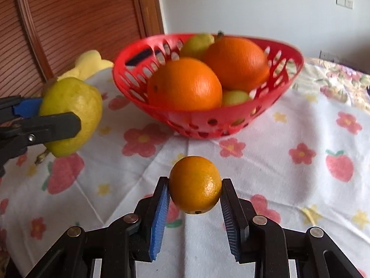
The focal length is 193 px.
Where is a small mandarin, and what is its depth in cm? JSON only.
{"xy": [195, 184], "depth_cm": 10.2}
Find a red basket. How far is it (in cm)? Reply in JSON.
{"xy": [208, 120], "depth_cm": 17.7}
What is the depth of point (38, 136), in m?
0.095
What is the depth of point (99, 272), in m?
0.135
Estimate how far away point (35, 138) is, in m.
0.093
